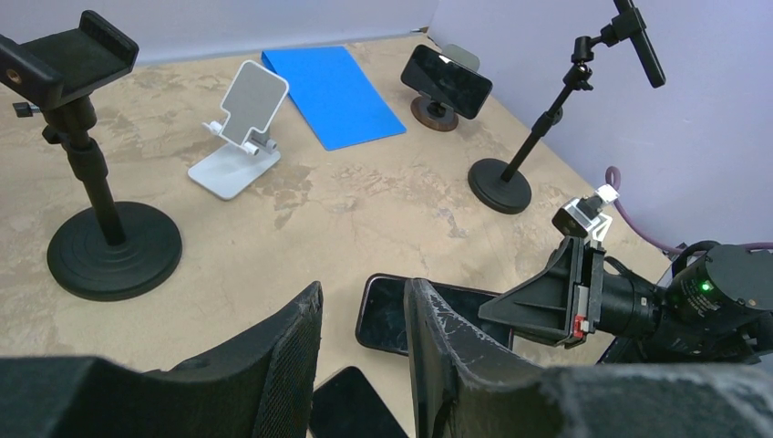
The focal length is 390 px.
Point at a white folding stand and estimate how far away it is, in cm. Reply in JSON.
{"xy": [240, 161], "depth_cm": 50.8}
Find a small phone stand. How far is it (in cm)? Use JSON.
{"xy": [433, 113], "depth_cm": 71.0}
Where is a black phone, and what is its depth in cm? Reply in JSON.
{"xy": [379, 333], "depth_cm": 38.9}
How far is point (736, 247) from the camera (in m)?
0.307
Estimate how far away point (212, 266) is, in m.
0.420
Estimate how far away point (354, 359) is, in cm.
41.0
